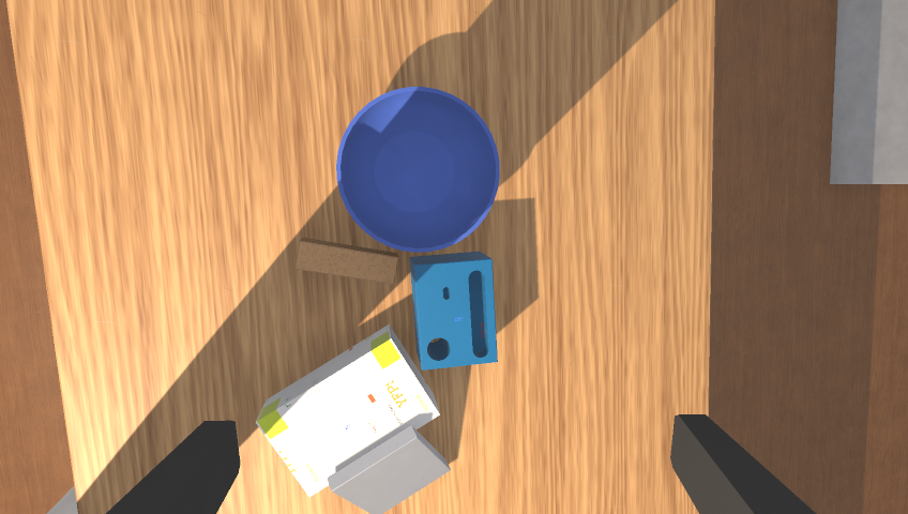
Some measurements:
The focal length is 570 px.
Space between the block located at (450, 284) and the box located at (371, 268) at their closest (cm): 1 centimeter
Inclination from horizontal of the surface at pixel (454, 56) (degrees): 0 degrees
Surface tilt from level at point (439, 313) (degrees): 0 degrees
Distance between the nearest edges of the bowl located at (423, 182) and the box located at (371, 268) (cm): 1 centimeter
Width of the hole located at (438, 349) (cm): 2 centimeters
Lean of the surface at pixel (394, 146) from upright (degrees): 84 degrees
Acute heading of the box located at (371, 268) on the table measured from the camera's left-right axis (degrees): 11 degrees
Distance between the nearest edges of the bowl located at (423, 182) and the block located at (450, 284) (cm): 1 centimeter
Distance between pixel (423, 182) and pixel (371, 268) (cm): 8 centimeters
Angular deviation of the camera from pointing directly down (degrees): 11 degrees
